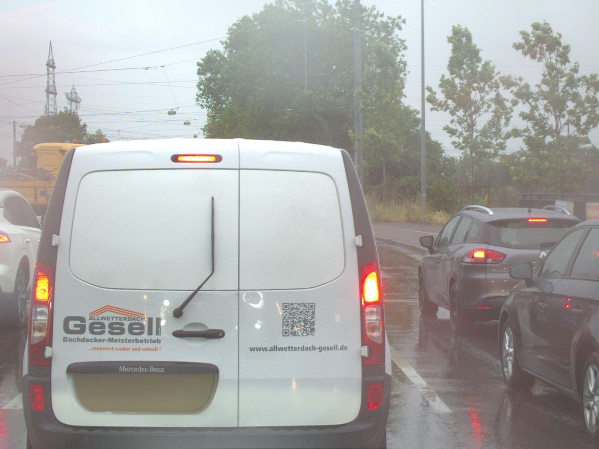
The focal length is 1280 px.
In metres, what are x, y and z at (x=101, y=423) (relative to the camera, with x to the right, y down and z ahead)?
(-0.88, 0.89, 5.73)

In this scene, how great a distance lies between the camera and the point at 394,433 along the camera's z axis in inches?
229

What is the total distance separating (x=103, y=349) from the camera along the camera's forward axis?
5753 millimetres

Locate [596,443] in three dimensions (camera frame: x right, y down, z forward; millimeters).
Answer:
(1731, 1273, 7508)

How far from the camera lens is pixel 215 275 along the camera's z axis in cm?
576

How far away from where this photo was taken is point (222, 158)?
586 centimetres

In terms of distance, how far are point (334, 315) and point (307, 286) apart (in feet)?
0.63

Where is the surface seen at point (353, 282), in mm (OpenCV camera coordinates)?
(247, 263, 5850)

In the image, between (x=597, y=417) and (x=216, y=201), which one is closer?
(x=216, y=201)

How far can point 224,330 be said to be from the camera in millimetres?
5784

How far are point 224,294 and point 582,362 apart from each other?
303 cm

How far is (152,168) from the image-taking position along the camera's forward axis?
582 centimetres

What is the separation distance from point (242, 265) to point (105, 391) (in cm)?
84

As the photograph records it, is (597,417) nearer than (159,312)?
No

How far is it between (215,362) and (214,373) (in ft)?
0.21

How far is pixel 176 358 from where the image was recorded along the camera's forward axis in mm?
5757

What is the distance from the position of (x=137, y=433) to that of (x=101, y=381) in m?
0.28

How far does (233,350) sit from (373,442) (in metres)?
0.75

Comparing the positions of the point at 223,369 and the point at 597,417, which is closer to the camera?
the point at 223,369

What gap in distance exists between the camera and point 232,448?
5.68 m

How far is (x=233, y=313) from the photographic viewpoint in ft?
18.9
